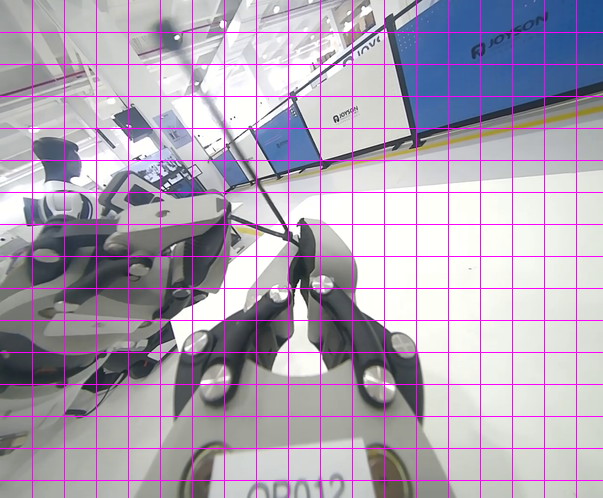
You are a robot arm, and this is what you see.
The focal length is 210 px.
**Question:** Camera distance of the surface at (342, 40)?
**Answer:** 3.97m

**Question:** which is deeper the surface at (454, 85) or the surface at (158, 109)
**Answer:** the surface at (158, 109)

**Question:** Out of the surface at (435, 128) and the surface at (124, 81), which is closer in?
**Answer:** the surface at (435, 128)

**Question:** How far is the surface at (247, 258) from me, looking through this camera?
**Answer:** 0.59m

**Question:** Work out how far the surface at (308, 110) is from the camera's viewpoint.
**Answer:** 2.78m

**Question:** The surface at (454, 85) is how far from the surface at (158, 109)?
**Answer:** 3.99m

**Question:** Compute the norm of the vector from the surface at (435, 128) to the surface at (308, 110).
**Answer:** 1.58m

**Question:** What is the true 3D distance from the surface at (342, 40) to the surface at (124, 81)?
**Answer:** 3.67m

